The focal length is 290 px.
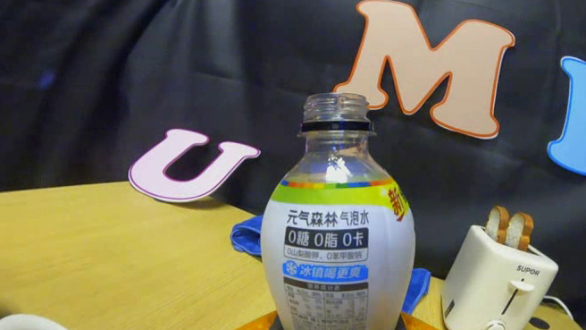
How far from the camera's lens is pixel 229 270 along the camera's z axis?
424mm

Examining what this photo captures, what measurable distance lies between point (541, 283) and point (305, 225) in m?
0.392

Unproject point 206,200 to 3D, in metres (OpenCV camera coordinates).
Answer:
(-0.243, 0.107, 0.775)

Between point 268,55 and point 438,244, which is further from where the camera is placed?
point 268,55

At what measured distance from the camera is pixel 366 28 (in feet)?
1.903

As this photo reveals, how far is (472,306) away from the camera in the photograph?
293mm

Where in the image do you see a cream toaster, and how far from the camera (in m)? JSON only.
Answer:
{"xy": [498, 283], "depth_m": 0.275}

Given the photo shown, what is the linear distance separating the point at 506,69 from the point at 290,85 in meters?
0.520

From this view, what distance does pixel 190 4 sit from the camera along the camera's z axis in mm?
825

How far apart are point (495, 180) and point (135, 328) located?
2.225 feet

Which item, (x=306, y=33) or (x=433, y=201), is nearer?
(x=433, y=201)

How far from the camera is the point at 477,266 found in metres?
0.314

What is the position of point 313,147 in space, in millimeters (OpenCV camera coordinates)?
(8, -8, 109)

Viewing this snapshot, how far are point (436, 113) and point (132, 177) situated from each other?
76.8 centimetres

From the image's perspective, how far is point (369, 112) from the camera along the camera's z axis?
607mm

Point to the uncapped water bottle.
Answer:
[339, 258]

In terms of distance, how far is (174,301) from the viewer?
30.0cm

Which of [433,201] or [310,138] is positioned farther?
[433,201]

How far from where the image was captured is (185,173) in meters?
0.840
